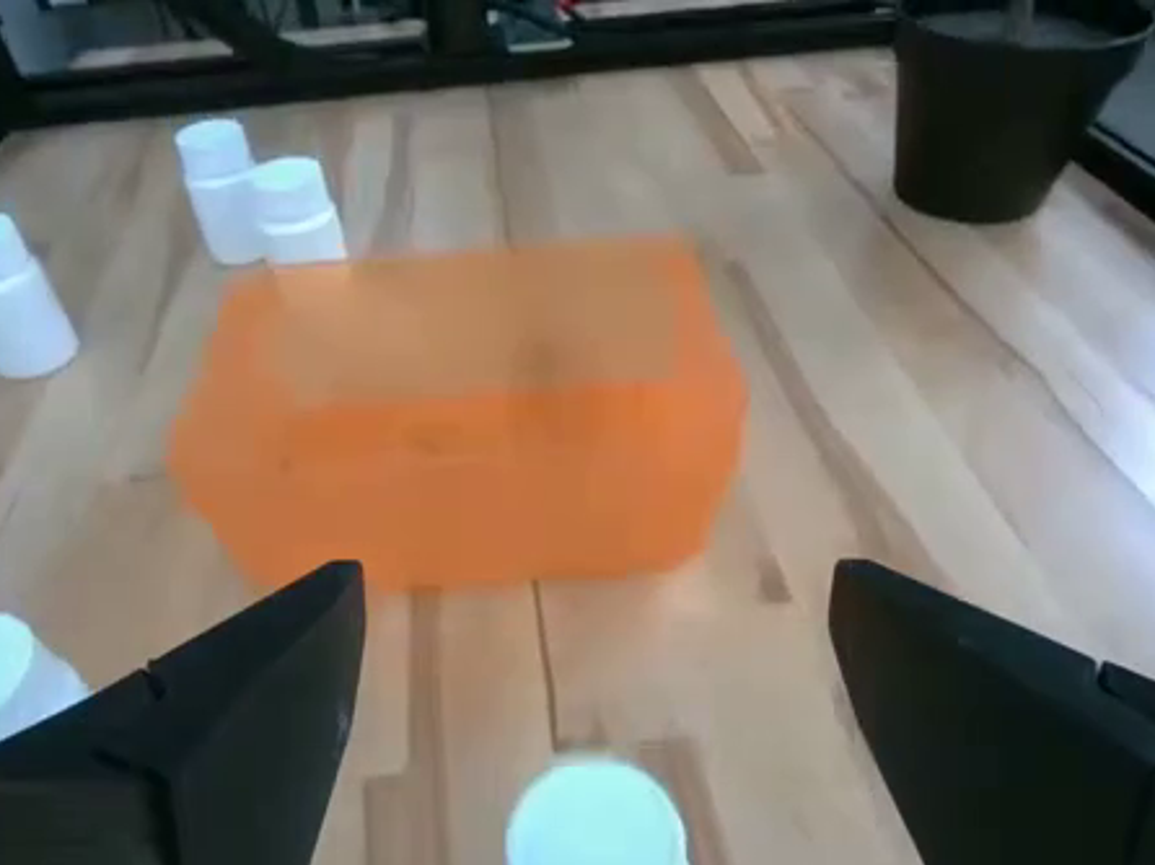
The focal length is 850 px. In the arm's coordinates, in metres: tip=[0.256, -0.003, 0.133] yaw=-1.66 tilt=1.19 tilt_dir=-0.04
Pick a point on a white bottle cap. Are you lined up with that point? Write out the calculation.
White bottle cap: at (599, 837)
Spot straight below the gripper: (636, 860)
Offset right in the image ~ -0.007 m
Offset up in the image ~ 0.005 m
Image right, in the arm's axes = (cos(yaw), sin(yaw)) = (cos(-1.66), sin(-1.66)) = (-0.089, -0.996)
Image up, in the arm's axes = (-sin(yaw), cos(yaw)) = (0.996, -0.089)
Move = offset right * image right + offset up * image up = -0.007 * (-0.089, -0.996) + 0.005 * (0.996, -0.089) = (0.006, 0.007) m
Target = tip + move = (0.256, -0.003) + (0.006, 0.007) = (0.262, 0.004) m
Length of the move = sqrt(0.006**2 + 0.007**2) = 0.009 m
Lined up (within 0.02 m)? 0.009 < 0.02, so yes
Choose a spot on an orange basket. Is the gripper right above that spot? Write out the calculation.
Orange basket: at (467, 410)
Spot straight below the gripper: (636, 860)
Offset right in the image ~ -0.059 m
Offset up in the image ~ 0.225 m
Image right, in the arm's axes = (cos(yaw), sin(yaw)) = (cos(-1.66), sin(-1.66)) = (-0.089, -0.996)
Image up, in the arm's axes = (-sin(yaw), cos(yaw)) = (0.996, -0.089)
Move = offset right * image right + offset up * image up = -0.059 * (-0.089, -0.996) + 0.225 * (0.996, -0.089) = (0.229, 0.039) m
Target = tip + move = (0.256, -0.003) + (0.229, 0.039) = (0.485, 0.036) m
Length of the move = sqrt(0.229**2 + 0.039**2) = 0.232 m
Lined up (within 0.02 m)? 0.232 >= 0.02, so no
